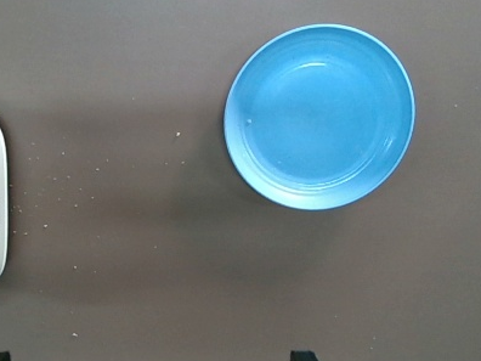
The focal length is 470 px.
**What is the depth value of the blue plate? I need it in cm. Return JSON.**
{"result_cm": 51.2}

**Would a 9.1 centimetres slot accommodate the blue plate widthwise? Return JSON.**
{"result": false}

